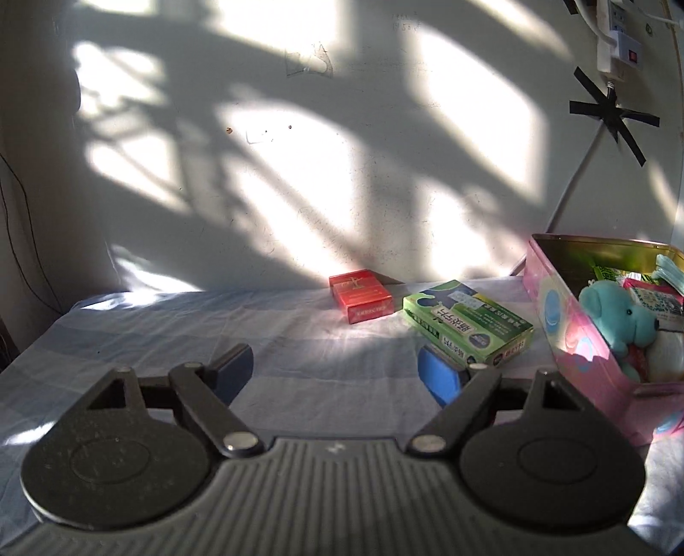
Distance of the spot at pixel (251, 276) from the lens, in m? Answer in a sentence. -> The spot at pixel (251, 276) is at a depth of 0.452 m.
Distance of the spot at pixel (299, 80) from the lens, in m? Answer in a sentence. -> The spot at pixel (299, 80) is at a depth of 0.323 m.
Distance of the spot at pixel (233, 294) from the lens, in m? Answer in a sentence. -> The spot at pixel (233, 294) is at a depth of 0.448 m.
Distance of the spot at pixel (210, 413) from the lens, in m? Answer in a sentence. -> The spot at pixel (210, 413) is at a depth of 0.070 m.
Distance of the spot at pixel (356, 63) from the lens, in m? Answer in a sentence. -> The spot at pixel (356, 63) is at a depth of 0.309 m.
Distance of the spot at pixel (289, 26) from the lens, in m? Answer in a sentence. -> The spot at pixel (289, 26) is at a depth of 0.288 m.
